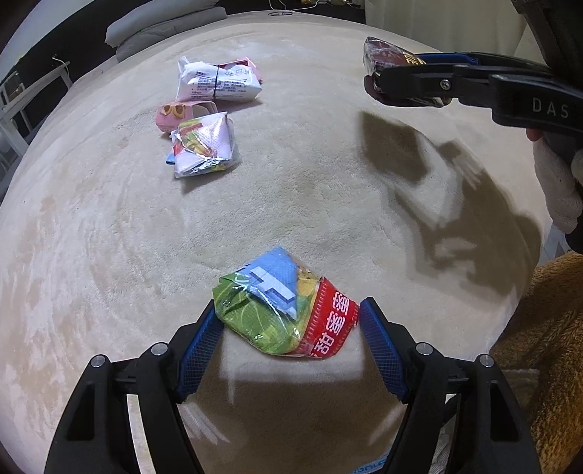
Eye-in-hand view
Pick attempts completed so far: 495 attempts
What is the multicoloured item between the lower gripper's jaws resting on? The beige surface
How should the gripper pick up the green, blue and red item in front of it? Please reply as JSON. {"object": "green, blue and red item", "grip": "one jaw on each side", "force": "gentle", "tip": "close slowly and lift straight up"}
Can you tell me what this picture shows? Two black grippers are working over a beige surface with several small, colourful items on it, and one of the grippers is holding an item in the air.
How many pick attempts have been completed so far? So far, 495 attempts have been completed.
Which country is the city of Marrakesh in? Morocco
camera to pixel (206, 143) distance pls 13.8cm.
